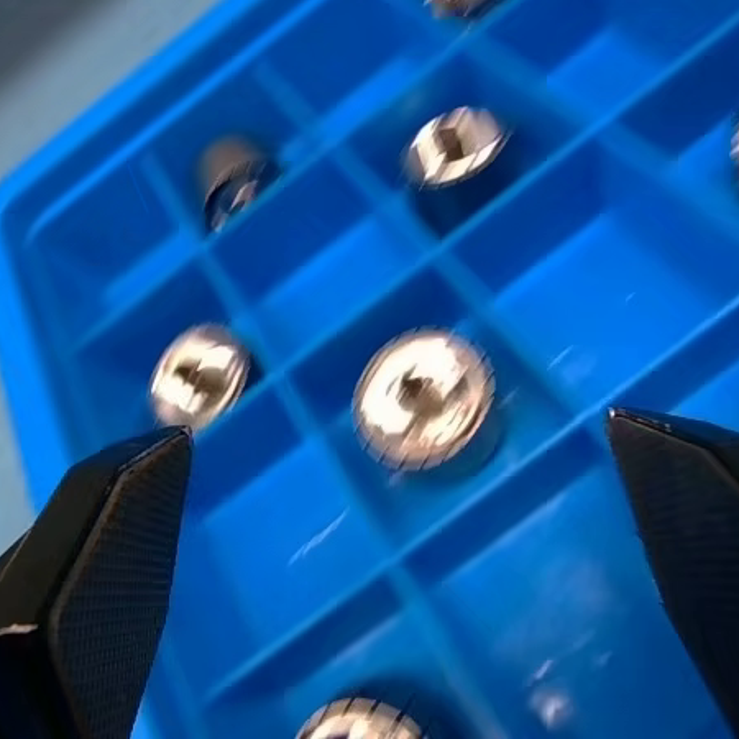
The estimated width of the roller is 3.7 centimetres.
